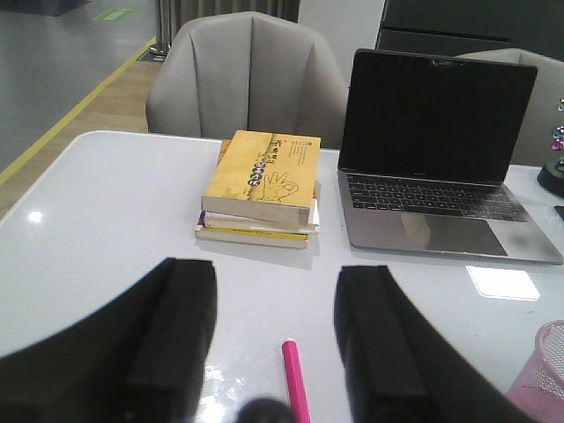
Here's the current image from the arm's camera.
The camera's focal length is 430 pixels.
Q: Assess if pixel [517, 382] is at a larger distance from the camera than pixel [486, 137].
A: No
Q: Could you work out the distance between pixel [486, 137] and pixel [202, 225]?
A: 503 mm
Q: Find how much deeper pixel [349, 174] is than pixel [485, 359] in this image.
A: 287 mm
Q: Would pixel [536, 106] be farther from the viewpoint than pixel [284, 185]?
A: Yes
Q: I want to know how far pixel [349, 174] is from pixel [485, 359].
A: 371 mm
Q: how far away is pixel [202, 225] from the camera in this shot
A: 590 mm
